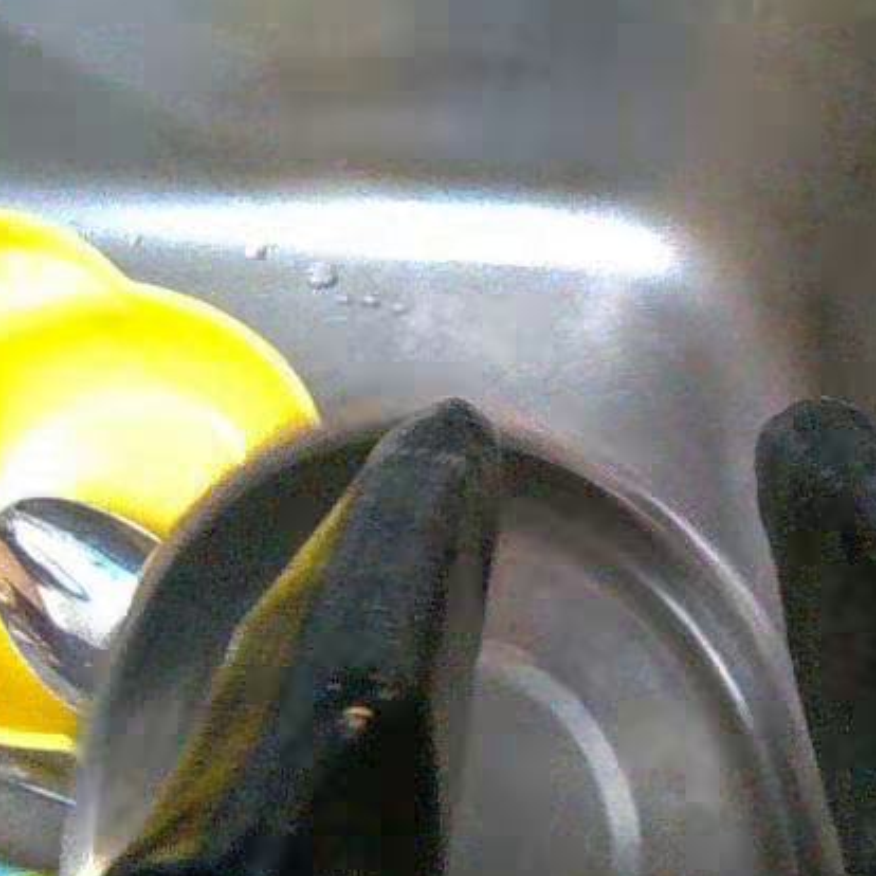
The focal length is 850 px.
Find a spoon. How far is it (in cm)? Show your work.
Position in the image: (64, 563)
Edges: (20, 651), (86, 506)
Size in the image = √((86 - 20)² + (651 - 506)²) = 159 px
Physical size ≈ 3.8 cm
Distance = focal length · physical size / size in the image = 850 · 3.8 / 159 = 20.3 cm
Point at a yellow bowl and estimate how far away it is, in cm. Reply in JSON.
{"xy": [39, 373], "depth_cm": 23.1}
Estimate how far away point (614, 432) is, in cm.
29.6
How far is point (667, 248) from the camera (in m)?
0.307
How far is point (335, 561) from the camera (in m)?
0.065
